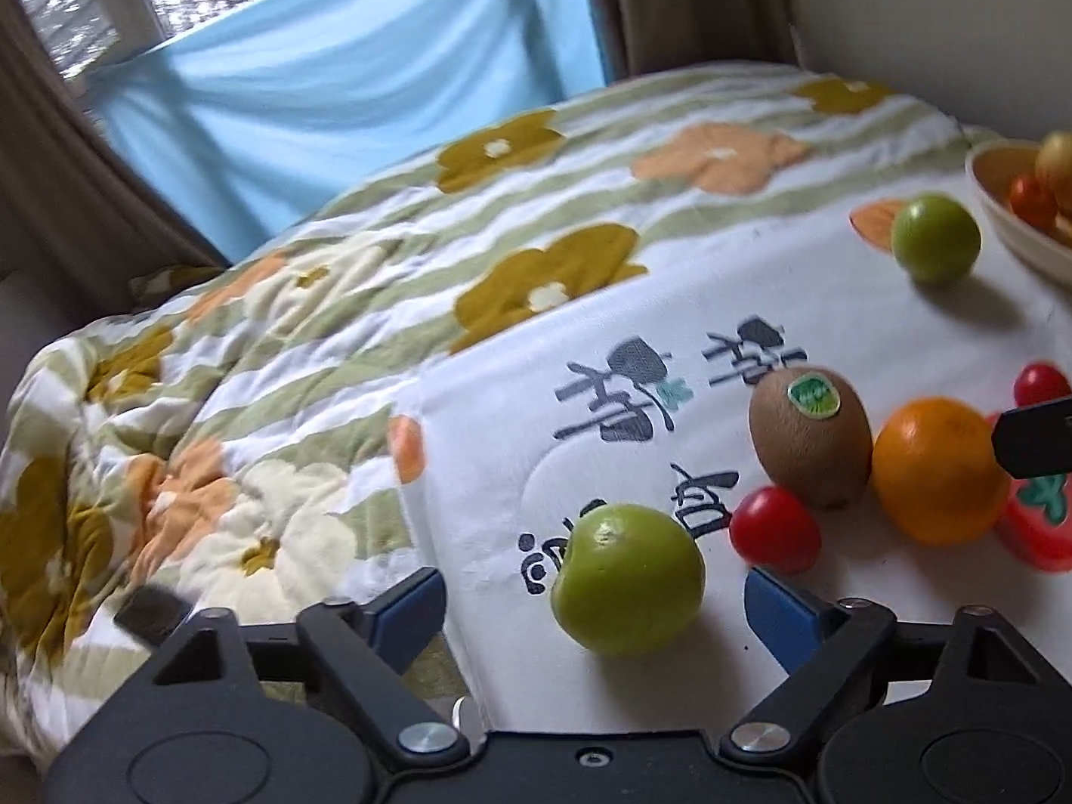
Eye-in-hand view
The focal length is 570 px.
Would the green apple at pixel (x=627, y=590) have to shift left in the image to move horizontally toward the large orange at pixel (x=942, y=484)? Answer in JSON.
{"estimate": "no"}
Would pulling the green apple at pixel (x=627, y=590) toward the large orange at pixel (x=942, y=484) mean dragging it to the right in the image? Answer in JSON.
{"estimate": "yes"}
